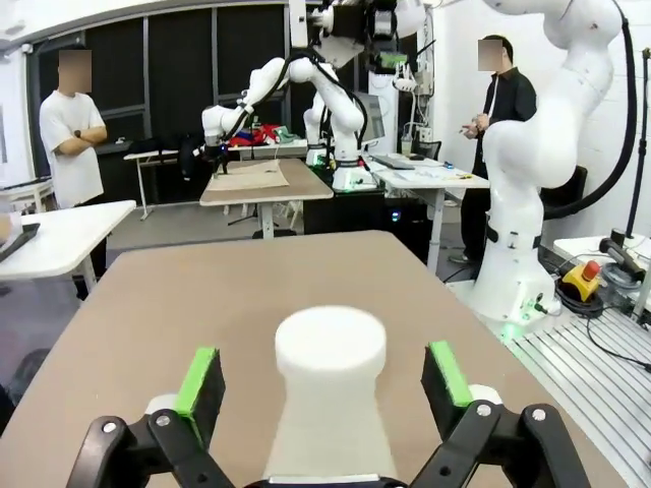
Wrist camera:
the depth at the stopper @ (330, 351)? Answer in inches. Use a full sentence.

From the lens, the stopper @ (330, 351) is about 6.2 in away.

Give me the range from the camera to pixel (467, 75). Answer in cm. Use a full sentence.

In this image, the depth of pixel (467, 75) is roughly 346.8 cm.

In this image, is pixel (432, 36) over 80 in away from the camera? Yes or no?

yes

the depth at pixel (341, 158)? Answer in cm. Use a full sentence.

Measured from the camera, pixel (341, 158) is 170.0 cm away.

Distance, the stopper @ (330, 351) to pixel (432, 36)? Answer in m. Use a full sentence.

The stopper @ (330, 351) and pixel (432, 36) are 4.811 m apart.

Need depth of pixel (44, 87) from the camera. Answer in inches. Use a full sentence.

The distance between the lens and pixel (44, 87) is 142.7 in.

